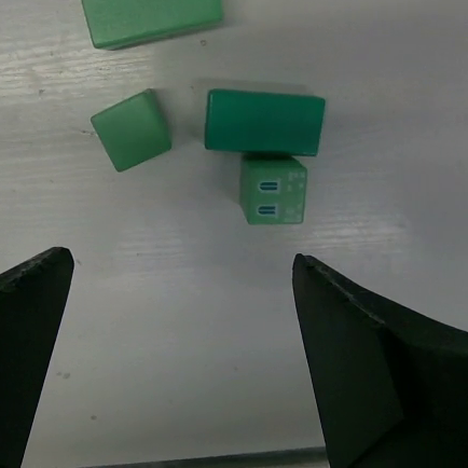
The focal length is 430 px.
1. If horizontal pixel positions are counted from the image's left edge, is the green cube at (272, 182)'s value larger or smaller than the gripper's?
Larger
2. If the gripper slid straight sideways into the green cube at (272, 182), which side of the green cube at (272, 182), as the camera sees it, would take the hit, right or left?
Left
